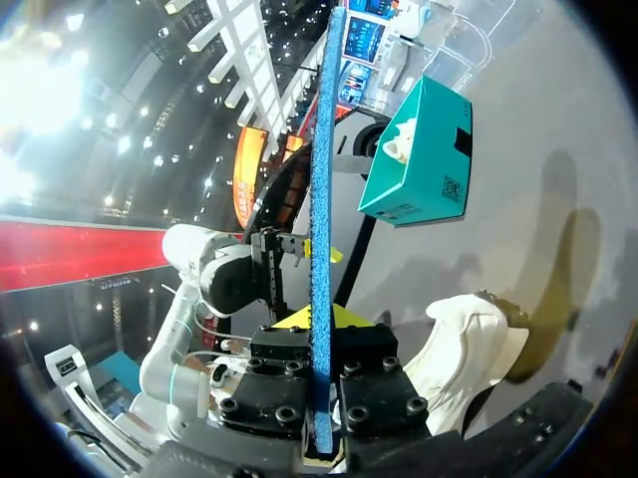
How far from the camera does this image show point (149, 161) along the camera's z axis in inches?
148.79

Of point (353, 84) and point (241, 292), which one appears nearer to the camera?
point (241, 292)

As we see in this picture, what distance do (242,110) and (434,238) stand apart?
756.1 cm

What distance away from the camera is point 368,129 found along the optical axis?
8.629 feet

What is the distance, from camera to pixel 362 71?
5853 mm

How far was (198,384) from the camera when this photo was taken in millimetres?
327

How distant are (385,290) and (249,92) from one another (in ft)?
24.443

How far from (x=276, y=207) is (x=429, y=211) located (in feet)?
8.147

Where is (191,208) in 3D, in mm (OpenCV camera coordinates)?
(-4110, -646, 5693)

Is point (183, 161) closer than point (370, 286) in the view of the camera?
No

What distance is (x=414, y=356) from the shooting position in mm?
319

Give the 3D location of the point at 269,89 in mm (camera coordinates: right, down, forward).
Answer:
(-1971, -5137, 6352)

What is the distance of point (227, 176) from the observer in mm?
6565

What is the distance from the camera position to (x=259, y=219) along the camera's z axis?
2664mm

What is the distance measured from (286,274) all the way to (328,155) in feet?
8.556

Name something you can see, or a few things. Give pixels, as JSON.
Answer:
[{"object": "insole", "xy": [321, 179]}]

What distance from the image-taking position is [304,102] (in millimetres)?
6950

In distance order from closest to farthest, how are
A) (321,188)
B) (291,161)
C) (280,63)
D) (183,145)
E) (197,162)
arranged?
(321,188) → (291,161) → (183,145) → (197,162) → (280,63)
